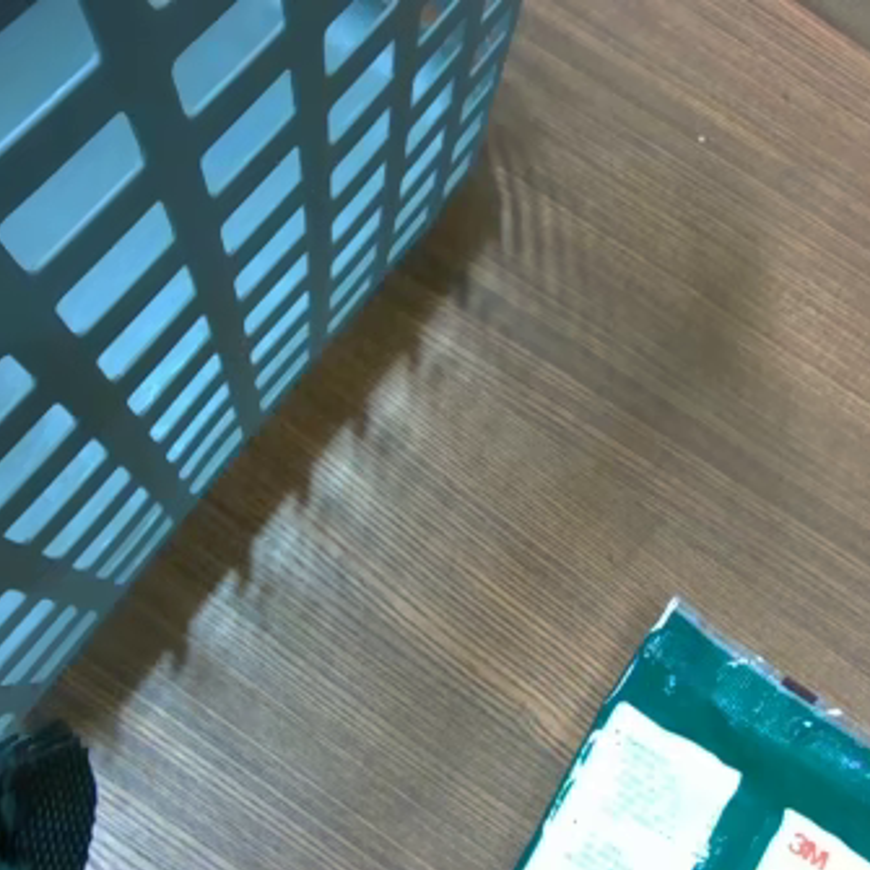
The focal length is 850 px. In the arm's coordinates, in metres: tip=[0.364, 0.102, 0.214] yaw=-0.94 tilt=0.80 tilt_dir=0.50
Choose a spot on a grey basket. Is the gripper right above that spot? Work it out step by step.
Grey basket: at (66, 206)
Where the gripper would land: (448, 761)
Gap right in the image ≈ -0.069 m
Gap up in the image ≈ 0.080 m
Image right, in the arm's axes = (cos(yaw), sin(yaw)) = (cos(-0.94), sin(-0.94)) = (0.590, -0.808)
Image up, in the arm's axes = (-sin(yaw), cos(yaw)) = (0.808, 0.590)
Move = gap right × image right + gap up × image up = -0.069 × (0.590, -0.808) + 0.080 × (0.808, 0.590) = (0.024, 0.103) m
New position = tip + move = (0.364, 0.102) + (0.024, 0.103) = (0.388, 0.205) m
Distance to move = √(0.024² + 0.103²) = 0.106 m
Lined up (within 0.02 m)? 0.106 ≥ 0.02, so no
